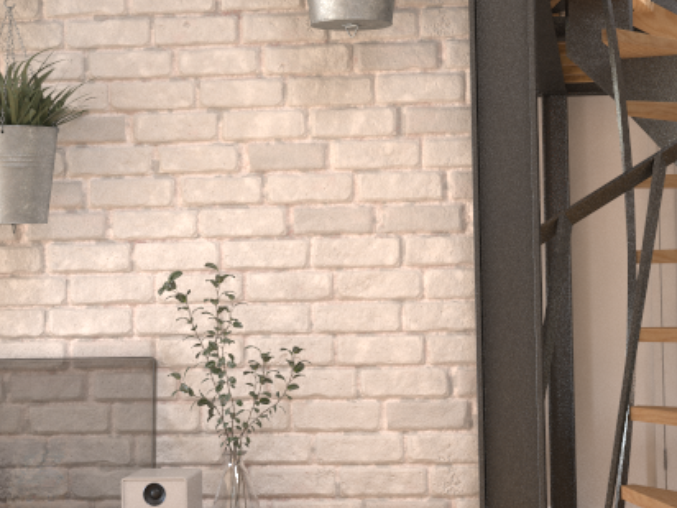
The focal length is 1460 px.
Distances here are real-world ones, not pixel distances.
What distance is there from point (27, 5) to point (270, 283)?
834 millimetres

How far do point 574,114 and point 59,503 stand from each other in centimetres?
504

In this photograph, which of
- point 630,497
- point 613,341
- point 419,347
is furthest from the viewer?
point 613,341

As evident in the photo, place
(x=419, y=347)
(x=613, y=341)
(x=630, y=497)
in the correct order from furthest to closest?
(x=613, y=341), (x=630, y=497), (x=419, y=347)

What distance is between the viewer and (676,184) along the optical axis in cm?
435

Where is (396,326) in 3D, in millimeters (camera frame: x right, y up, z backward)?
(129, -157, -3191)

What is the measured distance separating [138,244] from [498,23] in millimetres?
934

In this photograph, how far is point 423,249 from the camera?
3177mm

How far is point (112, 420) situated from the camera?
3281mm

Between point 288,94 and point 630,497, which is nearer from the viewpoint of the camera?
point 288,94

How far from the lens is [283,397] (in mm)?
3237

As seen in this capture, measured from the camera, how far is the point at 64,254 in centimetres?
332

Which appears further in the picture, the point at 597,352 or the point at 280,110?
the point at 597,352

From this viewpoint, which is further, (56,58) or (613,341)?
(613,341)

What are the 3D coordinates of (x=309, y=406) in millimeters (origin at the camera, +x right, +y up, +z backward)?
(-61, -333, -3226)

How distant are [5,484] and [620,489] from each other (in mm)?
1815

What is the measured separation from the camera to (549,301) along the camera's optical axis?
3301 mm

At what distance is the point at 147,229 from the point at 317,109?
0.47m

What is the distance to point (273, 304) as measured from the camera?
324cm

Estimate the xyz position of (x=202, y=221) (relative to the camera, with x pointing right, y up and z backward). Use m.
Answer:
(-0.30, 0.07, -3.26)

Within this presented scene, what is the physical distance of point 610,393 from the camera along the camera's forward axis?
25.5ft

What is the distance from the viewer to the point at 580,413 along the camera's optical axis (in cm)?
780

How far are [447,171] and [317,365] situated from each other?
511 millimetres
